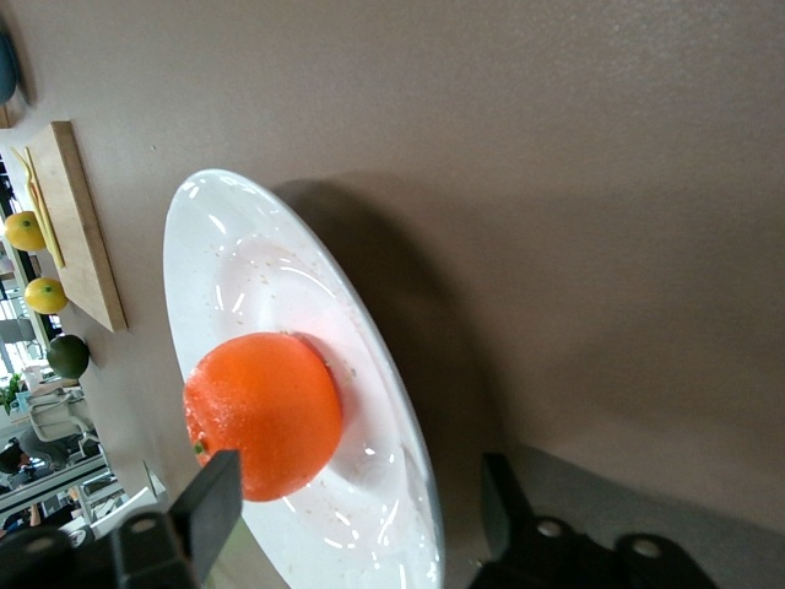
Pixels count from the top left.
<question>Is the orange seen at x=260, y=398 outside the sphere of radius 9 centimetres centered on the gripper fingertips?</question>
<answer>No</answer>
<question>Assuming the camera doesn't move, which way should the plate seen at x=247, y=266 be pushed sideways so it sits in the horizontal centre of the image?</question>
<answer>Right</answer>
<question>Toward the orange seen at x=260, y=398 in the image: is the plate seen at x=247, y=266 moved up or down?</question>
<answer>Down</answer>
